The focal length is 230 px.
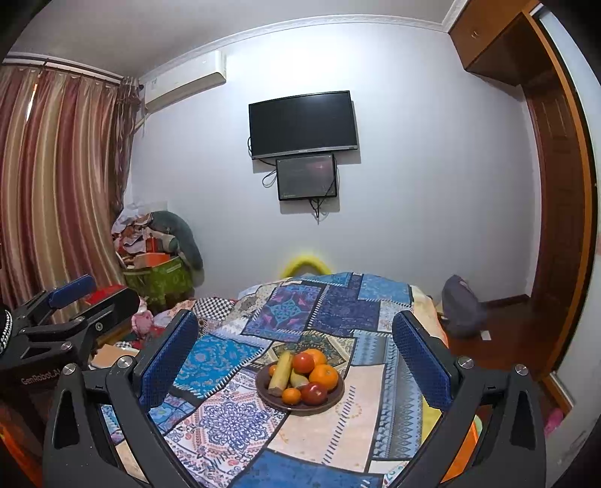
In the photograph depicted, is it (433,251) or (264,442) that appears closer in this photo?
(264,442)

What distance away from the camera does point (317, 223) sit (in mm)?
1603

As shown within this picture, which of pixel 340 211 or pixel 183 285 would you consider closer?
pixel 340 211

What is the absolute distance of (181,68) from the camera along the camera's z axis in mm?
1384

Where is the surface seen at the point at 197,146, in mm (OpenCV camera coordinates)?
(-784, -835, 1655)

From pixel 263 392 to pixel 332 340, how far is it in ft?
0.886

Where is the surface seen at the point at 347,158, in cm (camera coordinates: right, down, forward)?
(36.7, -61.1, 146.3)

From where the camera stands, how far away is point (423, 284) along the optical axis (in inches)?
60.69

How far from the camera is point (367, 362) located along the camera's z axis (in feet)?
1.685

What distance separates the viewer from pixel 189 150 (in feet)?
5.496

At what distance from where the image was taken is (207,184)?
1.702 m

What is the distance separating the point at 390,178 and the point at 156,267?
1.742m

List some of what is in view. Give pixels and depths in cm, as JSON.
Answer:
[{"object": "cluttered green bin", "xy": [158, 278], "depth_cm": 145.9}, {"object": "patchwork cloth", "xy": [301, 308], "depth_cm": 76.7}, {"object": "dark bag", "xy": [460, 306], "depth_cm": 126.8}, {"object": "dark round plate", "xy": [334, 400], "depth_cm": 38.7}]

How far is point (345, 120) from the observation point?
1.346m

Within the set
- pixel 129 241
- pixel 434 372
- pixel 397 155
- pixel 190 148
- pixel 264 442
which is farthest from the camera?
pixel 190 148

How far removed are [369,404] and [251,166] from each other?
160.3 cm

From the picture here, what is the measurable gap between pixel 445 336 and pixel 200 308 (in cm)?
111.9

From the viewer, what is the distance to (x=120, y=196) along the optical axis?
169.6 centimetres
